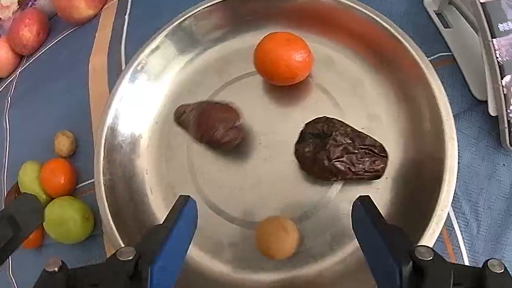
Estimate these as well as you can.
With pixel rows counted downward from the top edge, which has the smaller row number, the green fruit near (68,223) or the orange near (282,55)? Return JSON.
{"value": "the orange"}
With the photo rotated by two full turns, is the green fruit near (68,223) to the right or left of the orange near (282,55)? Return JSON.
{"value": "left"}
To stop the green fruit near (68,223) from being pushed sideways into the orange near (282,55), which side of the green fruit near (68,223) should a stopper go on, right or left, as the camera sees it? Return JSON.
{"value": "right"}
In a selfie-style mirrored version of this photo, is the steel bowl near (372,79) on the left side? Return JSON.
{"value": "yes"}
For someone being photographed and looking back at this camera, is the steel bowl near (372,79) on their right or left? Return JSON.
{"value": "left"}
